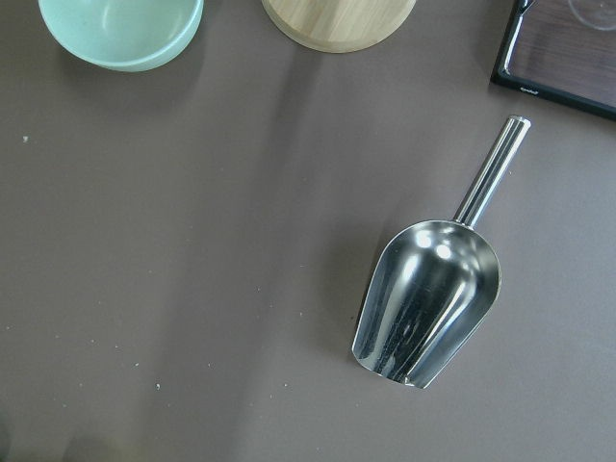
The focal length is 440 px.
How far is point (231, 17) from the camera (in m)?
0.41
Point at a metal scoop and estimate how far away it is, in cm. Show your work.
Location: (435, 284)
Edge pixels: (416, 224), (499, 278)
Span in the image = √((499 - 416)² + (278 - 224)²) = 99 px
Actual span ≈ 7.7 cm
Distance from the camera = focal length × actual span / span in the image = 440 × 7.7 / 99 = 34.2 cm
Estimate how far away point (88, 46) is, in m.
0.38
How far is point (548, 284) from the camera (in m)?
0.39
